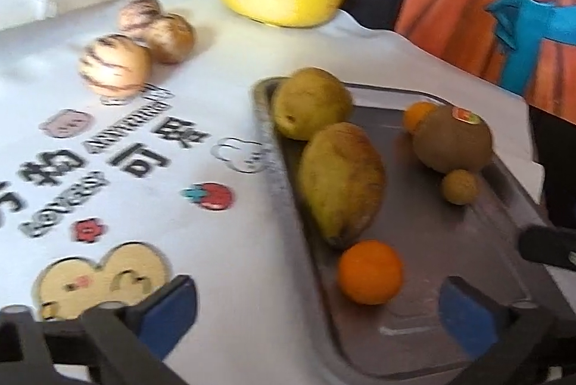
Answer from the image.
> How long would a straight line from the grey metal tray near (391, 351) to the orange near (371, 268) be? [millimeters]
43 mm.
> How broad is the orange near (371, 268)? [millimeters]
32 mm.
> How wide does the hand have to open to take the kiwi near (450, 139)? [millimeters]
62 mm.
